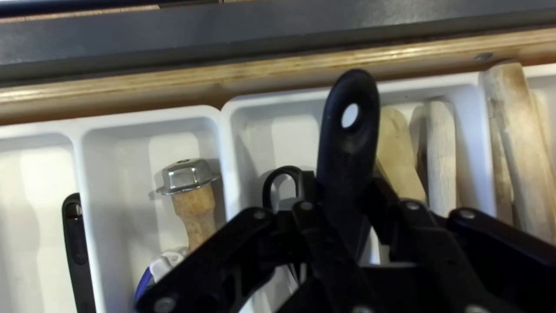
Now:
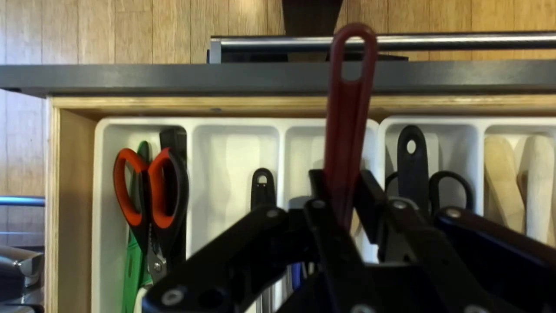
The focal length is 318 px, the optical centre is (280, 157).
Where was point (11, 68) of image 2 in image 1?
out of view
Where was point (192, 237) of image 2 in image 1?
out of view
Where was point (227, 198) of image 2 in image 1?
[34, 242]
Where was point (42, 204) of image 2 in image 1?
out of view
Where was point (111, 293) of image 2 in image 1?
out of view
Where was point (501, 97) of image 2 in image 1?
[364, 51]
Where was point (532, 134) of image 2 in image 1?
[427, 101]
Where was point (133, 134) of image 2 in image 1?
out of view
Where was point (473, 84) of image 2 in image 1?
[309, 33]
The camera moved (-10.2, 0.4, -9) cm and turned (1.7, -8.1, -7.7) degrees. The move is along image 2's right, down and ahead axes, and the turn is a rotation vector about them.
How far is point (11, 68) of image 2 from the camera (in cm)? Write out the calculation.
In image 1: out of view, so can't triangulate
Estimated depth ≈ 26.3 cm
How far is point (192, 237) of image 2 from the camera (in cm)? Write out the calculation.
In image 1: out of view, so can't triangulate
Estimated depth ≈ 32.5 cm
